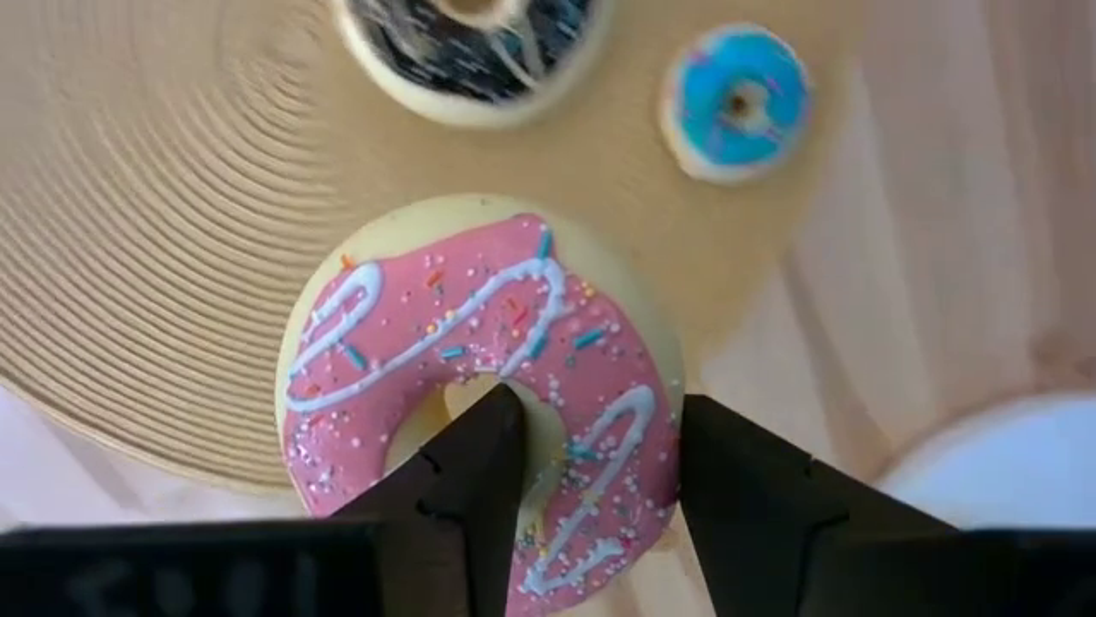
The small blue donut seen at <737, 100>, compared to the pink-iced donut seen at <470, 288>, appears on the right side in the image.
Toward the small blue donut seen at <737, 100>, the pink-iced donut seen at <470, 288> must move in the image in this vertical direction: up.
In terms of distance from the viewer, the pink-iced donut seen at <470, 288> is, compared with the small blue donut seen at <737, 100>, closer.
